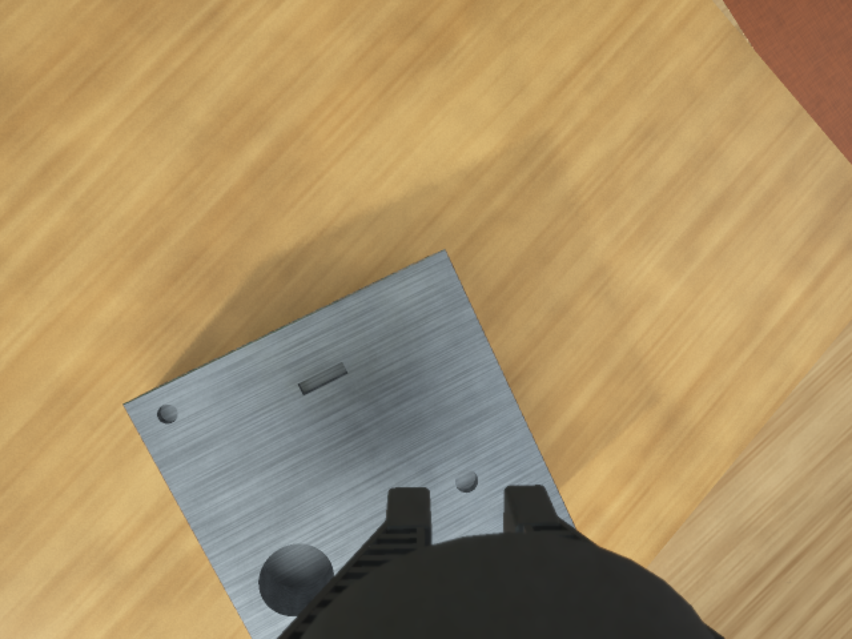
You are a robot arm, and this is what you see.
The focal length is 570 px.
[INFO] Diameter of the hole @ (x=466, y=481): 0.009 meters
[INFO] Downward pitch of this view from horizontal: 80 degrees
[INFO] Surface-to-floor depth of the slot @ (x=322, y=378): 0.006 meters
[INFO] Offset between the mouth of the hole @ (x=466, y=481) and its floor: 0.004 meters
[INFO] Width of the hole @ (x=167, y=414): 0.007 meters
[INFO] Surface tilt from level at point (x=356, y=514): 0 degrees
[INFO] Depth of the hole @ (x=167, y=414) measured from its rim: 0.004 meters
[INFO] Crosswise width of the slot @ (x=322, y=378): 0.005 meters
